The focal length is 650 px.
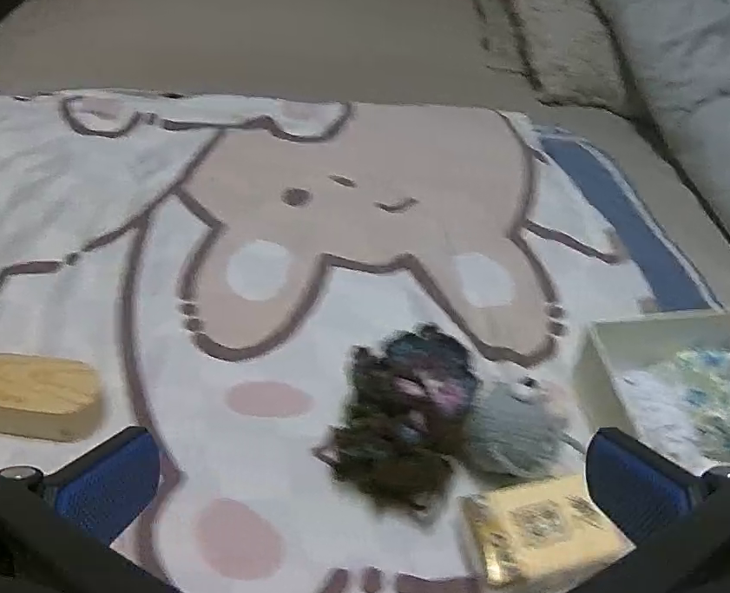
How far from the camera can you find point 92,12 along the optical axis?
84.4cm

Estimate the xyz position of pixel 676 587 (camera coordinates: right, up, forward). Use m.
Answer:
(0.037, -0.035, 0.064)

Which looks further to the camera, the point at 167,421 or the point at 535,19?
the point at 535,19

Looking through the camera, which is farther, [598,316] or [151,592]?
[598,316]

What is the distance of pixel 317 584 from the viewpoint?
0.29 m

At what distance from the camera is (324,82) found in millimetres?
738

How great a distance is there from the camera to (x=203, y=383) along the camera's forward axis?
37.5 centimetres

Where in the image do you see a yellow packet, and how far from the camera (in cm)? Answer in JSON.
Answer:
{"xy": [535, 526], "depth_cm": 30.0}

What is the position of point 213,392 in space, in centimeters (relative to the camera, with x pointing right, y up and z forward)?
(-8.9, -5.6, 37.0)

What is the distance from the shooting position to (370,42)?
850mm

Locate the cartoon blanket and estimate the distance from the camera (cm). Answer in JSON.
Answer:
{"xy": [44, 240], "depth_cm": 44.9}

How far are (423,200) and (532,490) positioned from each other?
29.4 centimetres

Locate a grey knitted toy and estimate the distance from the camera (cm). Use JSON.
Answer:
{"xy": [517, 425], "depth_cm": 33.3}

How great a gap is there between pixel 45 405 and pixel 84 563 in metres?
0.28

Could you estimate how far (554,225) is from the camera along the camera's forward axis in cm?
52.7

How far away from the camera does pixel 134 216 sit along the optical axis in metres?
0.49

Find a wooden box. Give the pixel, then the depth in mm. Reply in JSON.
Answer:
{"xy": [30, 394], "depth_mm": 320}

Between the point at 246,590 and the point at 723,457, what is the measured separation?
295mm

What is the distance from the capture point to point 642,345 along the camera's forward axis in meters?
0.40

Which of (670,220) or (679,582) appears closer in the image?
(679,582)

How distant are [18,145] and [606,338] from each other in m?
0.53
